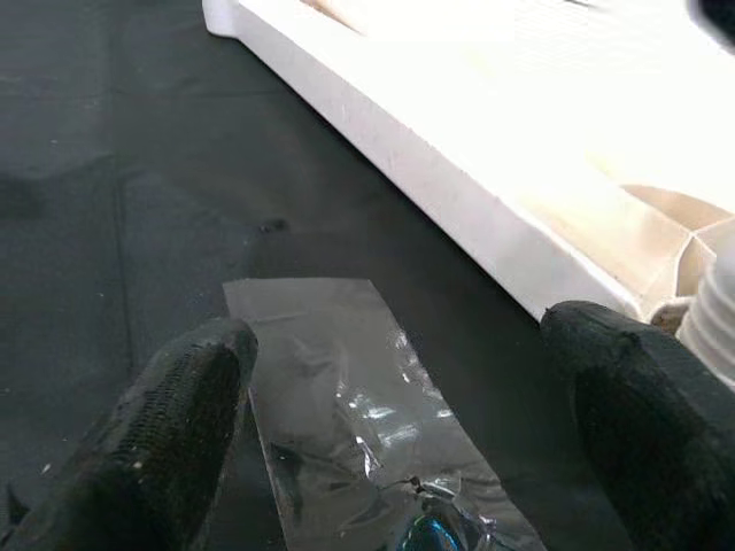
**point (623, 515) further than 4 centimeters from cam**
Yep

**point (136, 170) further than 50 centimeters from cam**
Nope

**point (448, 359) further than 29 centimeters from cam**
Nope

**point (595, 401) further than 5 centimeters from cam**
Yep

**point (574, 392) further than 4 centimeters from cam**
Yep

**point (512, 247) further than 9 centimeters from cam**
Yep

**How far from the camera would you say point (326, 255) is? Round it.**
20 centimeters

**Estimate how far point (512, 247) lies from point (136, 170) in the physical scene. Round it.**
18 centimeters

